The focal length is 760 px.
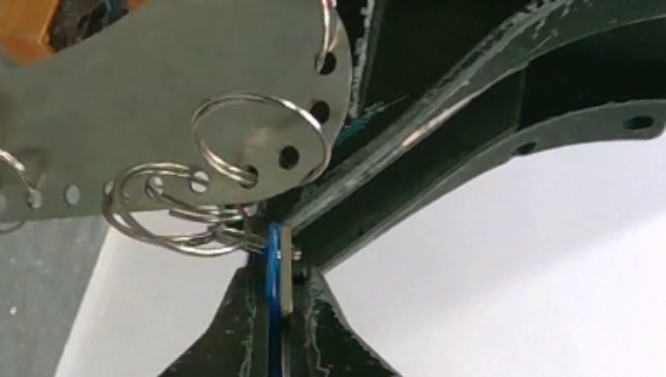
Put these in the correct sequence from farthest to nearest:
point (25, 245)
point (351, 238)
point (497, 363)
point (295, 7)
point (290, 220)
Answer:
point (497, 363), point (25, 245), point (351, 238), point (290, 220), point (295, 7)

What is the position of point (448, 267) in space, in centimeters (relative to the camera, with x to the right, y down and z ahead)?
(13.9, 9.6, 91.9)

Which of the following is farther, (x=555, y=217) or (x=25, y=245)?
(x=555, y=217)

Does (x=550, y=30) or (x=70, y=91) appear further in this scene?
(x=550, y=30)

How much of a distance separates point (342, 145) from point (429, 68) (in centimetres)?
2.6

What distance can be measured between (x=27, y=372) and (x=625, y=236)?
706mm

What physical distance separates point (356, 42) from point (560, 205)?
0.832 meters

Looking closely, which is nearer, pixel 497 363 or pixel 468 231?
pixel 497 363

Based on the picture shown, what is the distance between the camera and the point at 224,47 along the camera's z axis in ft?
0.448

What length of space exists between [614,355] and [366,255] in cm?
30.5

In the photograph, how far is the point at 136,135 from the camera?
13.9 centimetres

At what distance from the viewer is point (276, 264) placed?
0.132 meters

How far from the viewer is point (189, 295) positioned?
2.977 feet

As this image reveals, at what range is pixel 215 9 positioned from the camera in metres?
0.135

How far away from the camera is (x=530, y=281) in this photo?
35.90 inches

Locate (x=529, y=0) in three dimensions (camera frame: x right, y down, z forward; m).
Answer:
(0.043, -0.042, 0.170)

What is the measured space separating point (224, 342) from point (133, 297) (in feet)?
2.762

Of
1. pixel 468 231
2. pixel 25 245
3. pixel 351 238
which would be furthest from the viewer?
pixel 468 231

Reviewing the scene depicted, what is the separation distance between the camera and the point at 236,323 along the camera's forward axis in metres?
0.110

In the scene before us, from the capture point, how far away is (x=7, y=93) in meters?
0.141

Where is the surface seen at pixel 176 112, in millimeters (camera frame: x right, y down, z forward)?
(-29, -14, 138)

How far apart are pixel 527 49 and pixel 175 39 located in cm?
7.6

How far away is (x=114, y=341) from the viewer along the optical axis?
885 millimetres
